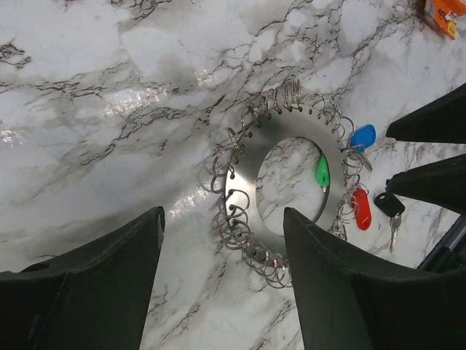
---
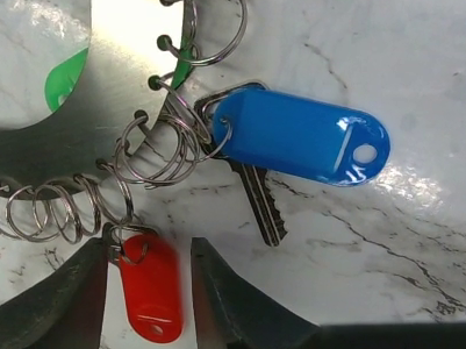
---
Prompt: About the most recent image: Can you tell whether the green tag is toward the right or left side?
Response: Left

